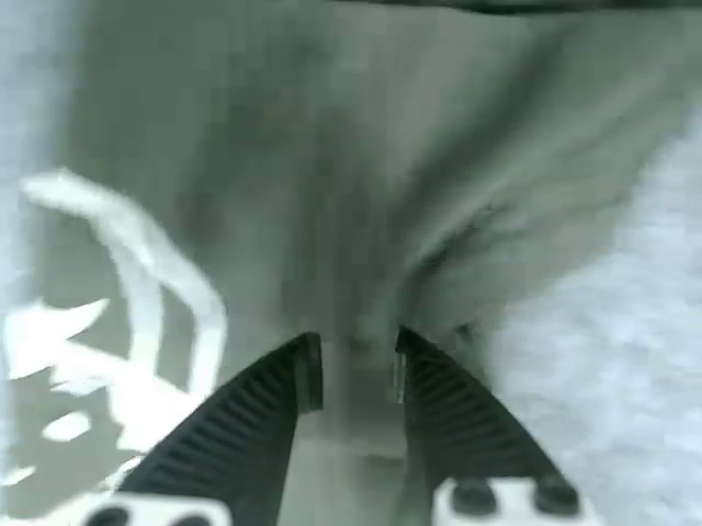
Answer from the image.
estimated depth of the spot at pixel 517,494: 3 inches.
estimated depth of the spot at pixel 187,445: 4 inches.
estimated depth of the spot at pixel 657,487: 7 inches.
